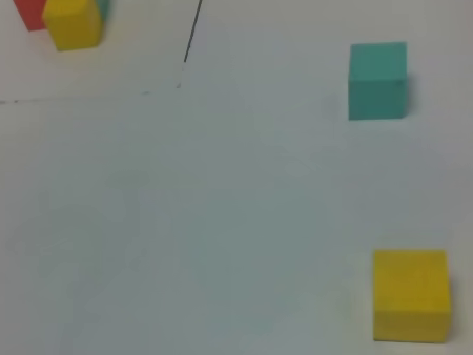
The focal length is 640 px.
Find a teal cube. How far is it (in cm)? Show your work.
Position in the image: (377, 80)
Edges: (378, 43), (378, 119)
Span in pixels = 119 − 43 = 76 px
Actual span ≈ 5.3 cm
Depth = focal length × actual span / span in pixels = 640 × 5.3 / 76 = 44.6 cm
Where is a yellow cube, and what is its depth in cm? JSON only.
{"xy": [411, 294], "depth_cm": 33.8}
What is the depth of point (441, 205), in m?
0.411
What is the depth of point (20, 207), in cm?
46.1
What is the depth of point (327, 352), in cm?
36.1
